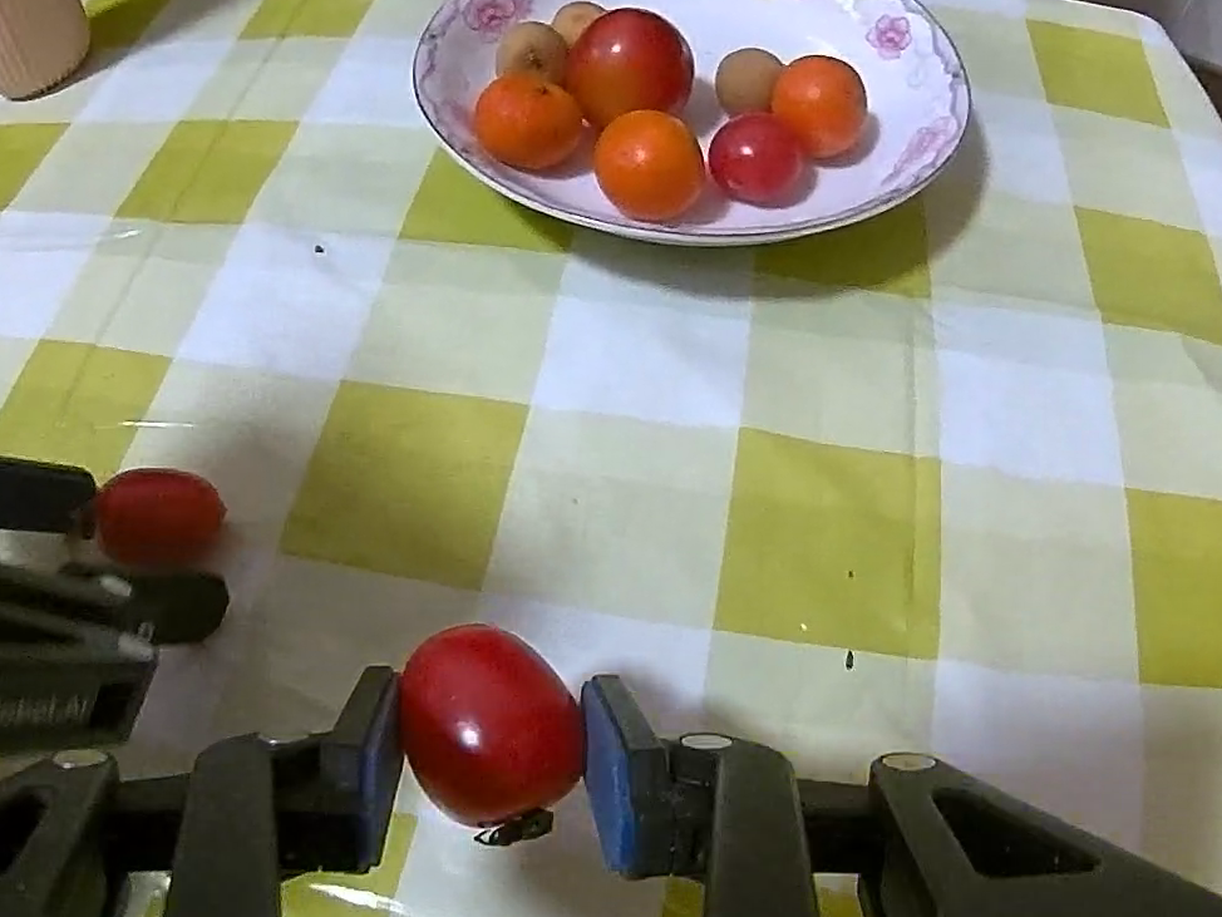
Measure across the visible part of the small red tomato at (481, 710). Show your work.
Real size ≈ 3.0 cm
Opposite edges: (441, 633), (533, 810)
Size in pixels = √((533 - 441)² + (810 - 633)²) = 199 px
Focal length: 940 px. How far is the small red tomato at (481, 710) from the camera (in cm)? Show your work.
Distance from the camera = focal length × real size / size in pixels = 940 × 3.0 / 199 = 14.2 cm
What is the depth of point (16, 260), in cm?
31.2
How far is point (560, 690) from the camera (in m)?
0.139
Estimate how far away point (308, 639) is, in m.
0.227
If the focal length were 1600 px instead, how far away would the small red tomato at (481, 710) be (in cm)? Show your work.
Distance from the camera = focal length × real size / size in pixels = 1600 × 3.0 / 199 = 24.1 cm
